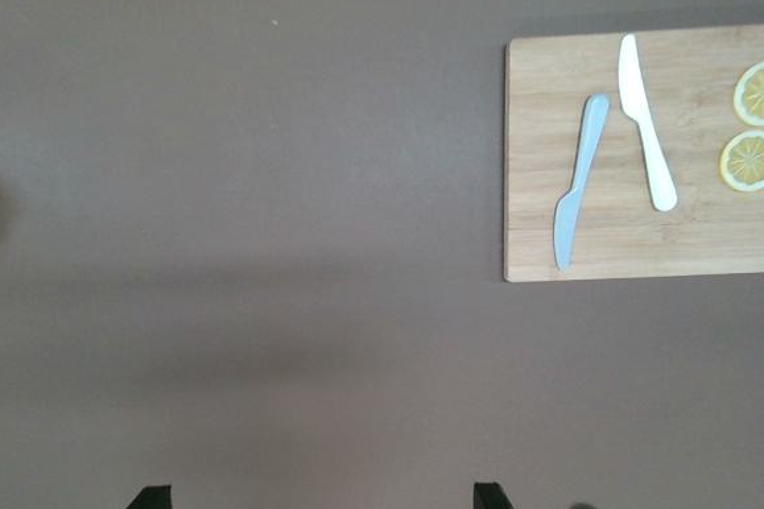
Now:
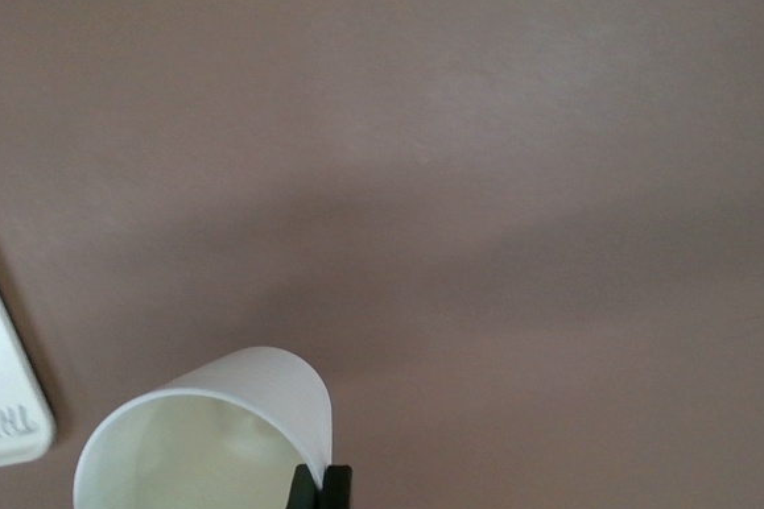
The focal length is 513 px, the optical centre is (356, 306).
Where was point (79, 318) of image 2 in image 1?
[17, 181]
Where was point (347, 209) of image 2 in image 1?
[219, 145]
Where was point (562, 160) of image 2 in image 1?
[355, 145]
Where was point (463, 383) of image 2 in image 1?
[274, 279]
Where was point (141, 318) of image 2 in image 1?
[63, 190]
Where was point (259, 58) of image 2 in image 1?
[181, 38]
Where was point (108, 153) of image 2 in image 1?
[68, 72]
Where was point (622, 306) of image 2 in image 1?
[380, 246]
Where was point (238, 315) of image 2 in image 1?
[132, 202]
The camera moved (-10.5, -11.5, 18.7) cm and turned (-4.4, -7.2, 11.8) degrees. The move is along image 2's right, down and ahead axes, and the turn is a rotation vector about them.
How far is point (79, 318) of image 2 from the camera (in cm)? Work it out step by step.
Same point in image 1: (17, 181)
Lens distortion: small
With the camera's turn undone = (17, 181) rotated by (4.4, 7.2, -11.8) degrees = (78, 212)
Parallax in y = 212 - 318 = -106 px
Pixels from centre = 212 - 306 = -94 px
Depth = (focal length * move down - pixels from centre * move ahead) / parallax = (513 * (-11.5) - (-94) * 18.7) / (-106) = (-5899.5 - (-1757.8)) / (-106) = -4141.7 / (-106) = 39.1 cm
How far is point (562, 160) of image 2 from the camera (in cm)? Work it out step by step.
Same point in image 1: (355, 145)
Lens distortion: small
With the camera's turn undone = (355, 145) rotated by (4.4, 7.2, -11.8) degrees = (382, 97)
Parallax in x = 382 - 562 = -180 px
Pixels from centre = 382 - 356 = 26 px
Depth = (focal length * move right - pixels from centre * move ahead) / parallax = (513 * (-10.5) - 26 * 18.7) / (-180) = (-5386.5 - 486.2) / (-180) = -5872.7 / (-180) = 32.6 cm
